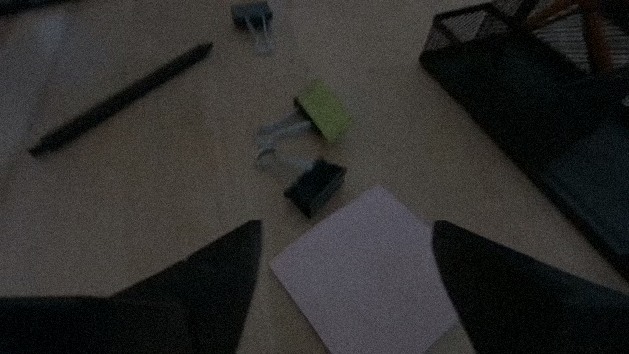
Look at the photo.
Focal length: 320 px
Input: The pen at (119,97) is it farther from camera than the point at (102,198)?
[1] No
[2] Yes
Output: [2] Yes
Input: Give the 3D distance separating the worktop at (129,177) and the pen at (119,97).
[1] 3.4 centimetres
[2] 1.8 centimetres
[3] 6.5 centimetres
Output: [3] 6.5 centimetres
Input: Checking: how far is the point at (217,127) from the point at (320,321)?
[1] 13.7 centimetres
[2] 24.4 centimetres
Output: [1] 13.7 centimetres
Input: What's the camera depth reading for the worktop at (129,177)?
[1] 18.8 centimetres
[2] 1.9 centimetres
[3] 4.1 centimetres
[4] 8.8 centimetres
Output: [1] 18.8 centimetres
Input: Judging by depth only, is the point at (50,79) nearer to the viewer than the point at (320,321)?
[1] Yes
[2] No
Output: [2] No
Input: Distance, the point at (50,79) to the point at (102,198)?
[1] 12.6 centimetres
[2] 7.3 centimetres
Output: [1] 12.6 centimetres
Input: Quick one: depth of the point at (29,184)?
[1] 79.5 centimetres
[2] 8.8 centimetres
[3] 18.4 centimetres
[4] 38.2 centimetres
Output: [3] 18.4 centimetres
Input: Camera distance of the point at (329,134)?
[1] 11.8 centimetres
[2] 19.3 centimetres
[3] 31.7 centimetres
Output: [2] 19.3 centimetres
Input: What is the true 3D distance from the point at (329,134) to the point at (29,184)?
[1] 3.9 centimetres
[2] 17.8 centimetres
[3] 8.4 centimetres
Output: [2] 17.8 centimetres
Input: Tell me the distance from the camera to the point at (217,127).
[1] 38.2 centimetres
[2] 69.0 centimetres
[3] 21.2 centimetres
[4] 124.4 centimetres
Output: [3] 21.2 centimetres
